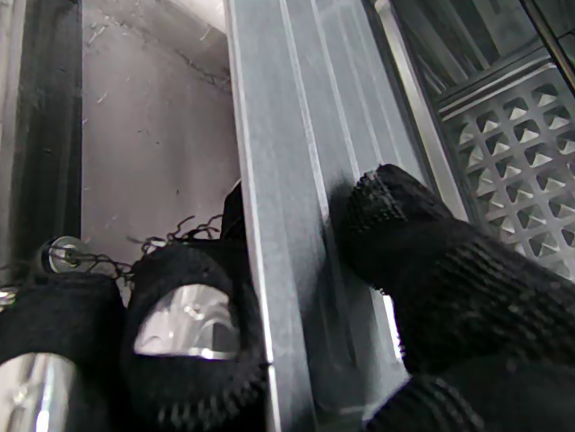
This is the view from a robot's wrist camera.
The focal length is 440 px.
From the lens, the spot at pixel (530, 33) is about 30.5 centimeters away.
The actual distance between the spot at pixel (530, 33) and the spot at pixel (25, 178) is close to 32.8 centimeters.
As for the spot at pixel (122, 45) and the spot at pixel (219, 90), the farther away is the spot at pixel (219, 90).
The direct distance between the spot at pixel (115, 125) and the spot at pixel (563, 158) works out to 29.8 centimeters.
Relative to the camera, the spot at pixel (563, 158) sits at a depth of 31.3 centimeters.
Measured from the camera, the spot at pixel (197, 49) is 23.9 centimeters away.
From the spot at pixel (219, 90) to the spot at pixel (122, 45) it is 6.1 centimeters.
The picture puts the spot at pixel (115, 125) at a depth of 17.3 centimeters.
